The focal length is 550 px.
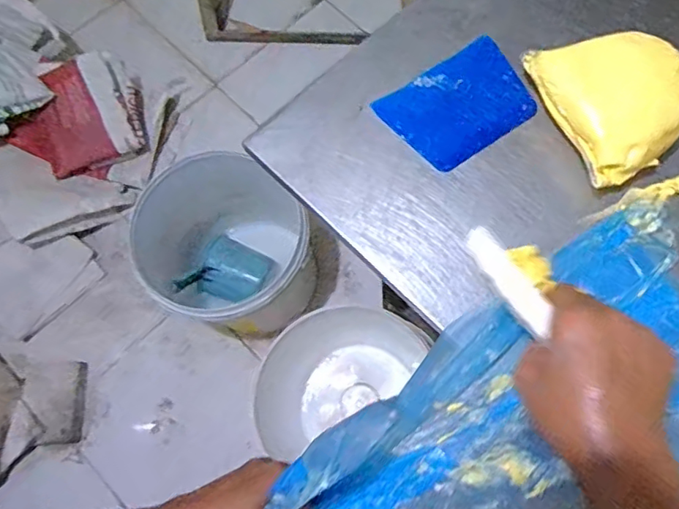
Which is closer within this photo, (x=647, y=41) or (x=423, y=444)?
(x=423, y=444)

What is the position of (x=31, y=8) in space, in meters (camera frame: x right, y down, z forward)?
(-0.859, -0.695, 1.664)

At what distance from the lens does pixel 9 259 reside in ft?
5.256

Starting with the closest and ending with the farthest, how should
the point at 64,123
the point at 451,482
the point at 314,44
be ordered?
the point at 451,482, the point at 64,123, the point at 314,44

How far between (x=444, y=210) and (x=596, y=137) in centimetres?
13.9

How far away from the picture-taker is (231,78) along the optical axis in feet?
5.994

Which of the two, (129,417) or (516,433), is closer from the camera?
(516,433)

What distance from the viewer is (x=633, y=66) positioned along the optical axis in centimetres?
43.1

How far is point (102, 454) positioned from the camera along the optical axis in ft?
4.741

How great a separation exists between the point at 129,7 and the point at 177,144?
0.572 metres

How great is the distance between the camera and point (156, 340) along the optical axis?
4.816ft

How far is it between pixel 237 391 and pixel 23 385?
1.709 feet

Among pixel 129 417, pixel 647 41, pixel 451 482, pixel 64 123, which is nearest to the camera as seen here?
pixel 451 482

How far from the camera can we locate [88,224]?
1587 mm

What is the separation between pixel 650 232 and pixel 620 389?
20.5 centimetres

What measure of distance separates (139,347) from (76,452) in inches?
11.05

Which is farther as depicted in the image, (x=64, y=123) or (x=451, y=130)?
(x=64, y=123)

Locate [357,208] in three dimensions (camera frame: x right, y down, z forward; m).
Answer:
(0.017, -0.040, 0.470)

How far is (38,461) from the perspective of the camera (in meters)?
1.414

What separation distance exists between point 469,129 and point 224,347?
43.66 inches

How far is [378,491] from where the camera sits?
37.2 centimetres

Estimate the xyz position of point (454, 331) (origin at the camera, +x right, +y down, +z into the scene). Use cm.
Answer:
(8.8, 5.9, 41.6)

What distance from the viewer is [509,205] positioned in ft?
1.527
